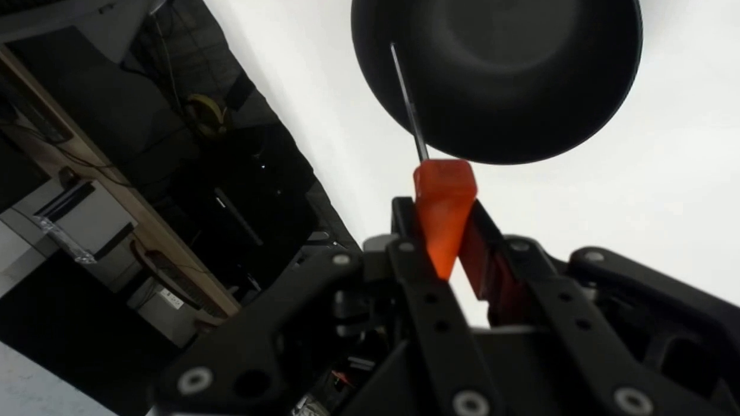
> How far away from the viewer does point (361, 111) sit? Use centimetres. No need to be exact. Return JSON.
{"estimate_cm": 35}
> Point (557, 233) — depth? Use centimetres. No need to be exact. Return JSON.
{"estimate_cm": 38}
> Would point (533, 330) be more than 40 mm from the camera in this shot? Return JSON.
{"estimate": true}
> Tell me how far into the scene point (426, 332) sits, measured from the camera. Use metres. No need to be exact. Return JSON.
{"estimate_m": 0.08}
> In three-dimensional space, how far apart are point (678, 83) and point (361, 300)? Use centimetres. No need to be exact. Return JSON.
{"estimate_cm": 25}
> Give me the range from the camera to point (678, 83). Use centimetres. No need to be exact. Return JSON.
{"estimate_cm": 25}
